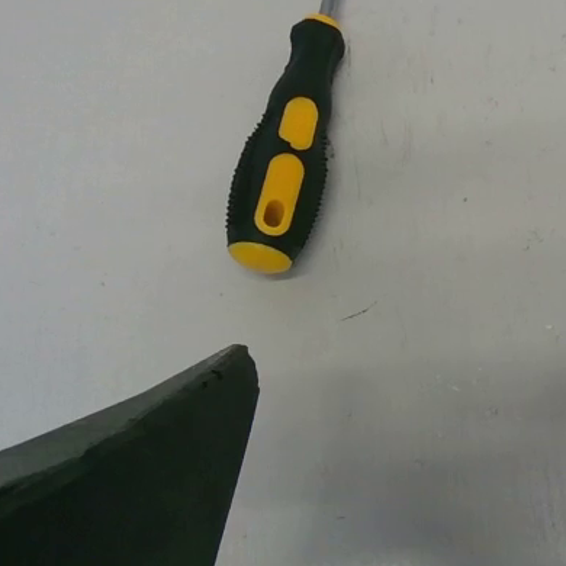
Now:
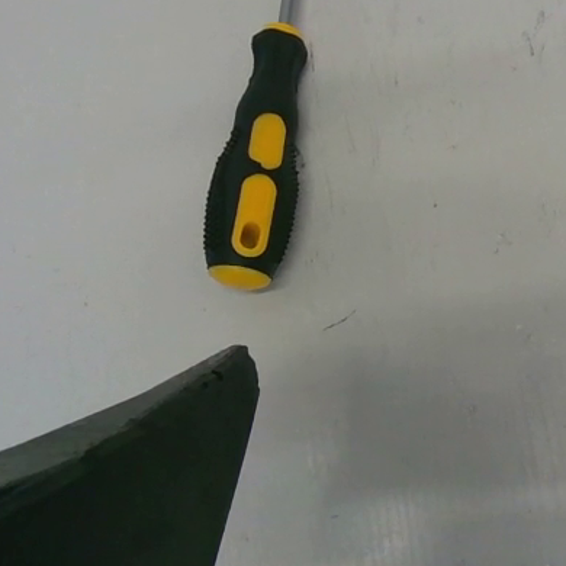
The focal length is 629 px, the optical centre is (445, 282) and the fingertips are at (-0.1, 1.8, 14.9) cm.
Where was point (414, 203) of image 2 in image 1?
[444, 197]
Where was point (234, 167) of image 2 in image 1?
[263, 146]
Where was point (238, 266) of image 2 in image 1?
[260, 244]
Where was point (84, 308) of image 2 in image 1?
[101, 286]
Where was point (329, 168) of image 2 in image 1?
[359, 159]
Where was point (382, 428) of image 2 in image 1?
[396, 426]
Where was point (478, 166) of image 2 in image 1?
[511, 162]
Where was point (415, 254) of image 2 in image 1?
[443, 247]
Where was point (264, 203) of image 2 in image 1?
[291, 183]
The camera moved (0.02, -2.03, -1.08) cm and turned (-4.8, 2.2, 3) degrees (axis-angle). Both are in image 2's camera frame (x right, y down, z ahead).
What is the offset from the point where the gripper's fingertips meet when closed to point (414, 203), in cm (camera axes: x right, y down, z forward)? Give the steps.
In image 1: (444, 197)
Lens distortion: small
Without the rotation = (444, 197) rotated by (4.8, -2.2, -3) degrees = (414, 143)
Shift in y = 143 - 203 = -60 px
Pixels from centre = 143 - 282 = -139 px
Depth = (focal length × move down - pixels from centre × move ahead) / shift = (629 × (-2.03) - (-139) × (-1.08)) / (-60) = (-1276.87 - 150.12) / (-60) = -1426.99 / (-60) = 23.8 cm
Right of the camera = (x - centre x) × depth / focal length = (414 - 445) × 23.8 / 629 = -1.2 cm
Down from the camera = (y - centre y) × depth / focal length = (203 - 282) × 23.8 / 629 = -3.0 cm
From the fingertips = (right, down, depth) - fingertips = (-1.2, -3.0, 23.8) - (-0.1, 1.8, 14.9) = (-1.1, -4.8, 8.9) cm
If I closed now, would that point be between the fingertips? no
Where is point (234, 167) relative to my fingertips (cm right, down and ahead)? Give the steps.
In image 1: (263, 146)
Lens distortion: small
Without the rotation = (263, 146) rotated by (4.8, -2.2, -3) degrees = (224, 98)
Shift in y = 98 - 167 = -69 px
Pixels from centre = 98 - 282 = -184 px
Depth = (focal length × move down - pixels from centre × move ahead) / shift = (629 × (-2.03) - (-184) × (-1.08)) / (-69) = (-1276.87 - 198.72) / (-69) = -1475.59 / (-69) = 21.4 cm
Right of the camera = (x - centre x) × depth / focal length = (234 - 445) × 21.4 / 629 = -7.2 cm
Down from the camera = (y - centre y) × depth / focal length = (167 - 282) × 21.4 / 629 = -3.9 cm
From the fingertips = (right, down, depth) - fingertips = (-7.2, -3.9, 21.4) - (-0.1, 1.8, 14.9) = (-7.1, -5.7, 6.5) cm
If I closed now, would that point be between the fingertips? no
